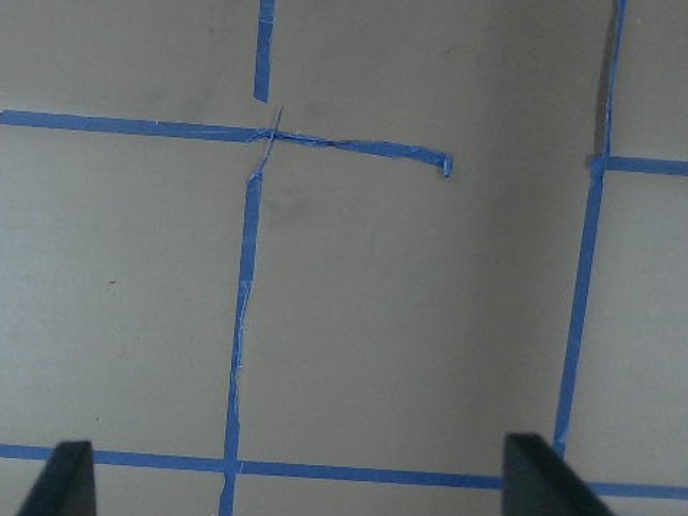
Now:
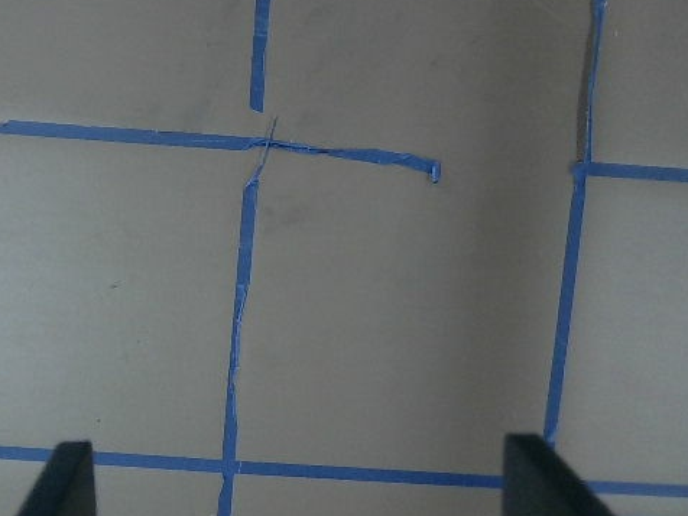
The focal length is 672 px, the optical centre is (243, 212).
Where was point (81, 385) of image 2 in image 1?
[80, 382]
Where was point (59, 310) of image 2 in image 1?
[57, 306]
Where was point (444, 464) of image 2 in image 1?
[451, 465]
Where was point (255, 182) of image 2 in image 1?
[259, 175]
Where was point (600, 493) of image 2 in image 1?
[606, 495]
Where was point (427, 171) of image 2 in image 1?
[438, 165]
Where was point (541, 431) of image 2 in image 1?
[549, 432]
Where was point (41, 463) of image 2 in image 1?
[40, 462]
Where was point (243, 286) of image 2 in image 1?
[246, 283]
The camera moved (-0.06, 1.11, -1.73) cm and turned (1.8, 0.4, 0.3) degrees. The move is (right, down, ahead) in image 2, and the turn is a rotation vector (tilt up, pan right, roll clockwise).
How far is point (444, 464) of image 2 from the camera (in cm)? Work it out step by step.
In image 1: (451, 465)
Lens distortion: small
Corrected for the turn = (451, 465) rotated by (-1.8, -0.4, -0.3) degrees = (450, 488)
Disparity in y = 488 − 464 = 24 px
Pixels from centre = 488 − 212 = 276 px
Depth = (focal length × move down − pixels from centre × move ahead) ÷ disparity = (672 × 1.11 − 276 × (-1.73)) ÷ 24 = (745.92 − (-477.48)) ÷ 24 = 1223.4 ÷ 24 = 51.0 cm
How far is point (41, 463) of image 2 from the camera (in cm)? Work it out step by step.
In image 1: (40, 462)
Lens distortion: small
Corrected for the turn = (40, 462) rotated by (-1.8, -0.4, -0.3) degrees = (34, 488)
Disparity in y = 488 − 463 = 25 px
Pixels from centre = 488 − 212 = 276 px
Depth = (focal length × move down − pixels from centre × move ahead) ÷ disparity = (672 × 1.11 − 276 × (-1.73)) ÷ 25 = (745.92 − (-477.48)) ÷ 25 = 1223.4 ÷ 25 = 48.9 cm
